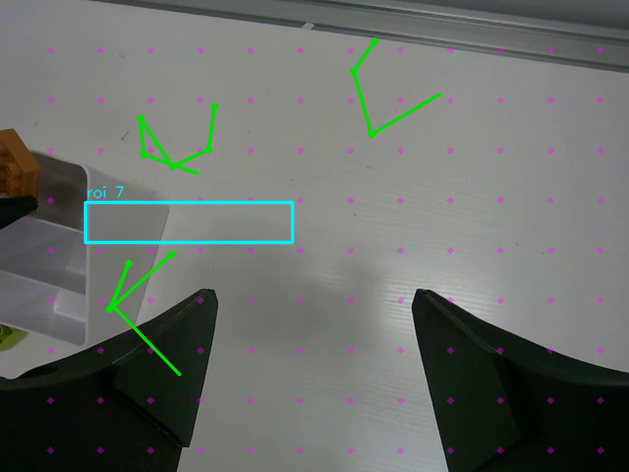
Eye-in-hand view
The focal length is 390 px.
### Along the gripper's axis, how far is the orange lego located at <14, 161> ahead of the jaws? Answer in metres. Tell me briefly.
Roughly 0.124 m.

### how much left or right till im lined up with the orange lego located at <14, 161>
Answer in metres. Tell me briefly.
0.197 m left or so.

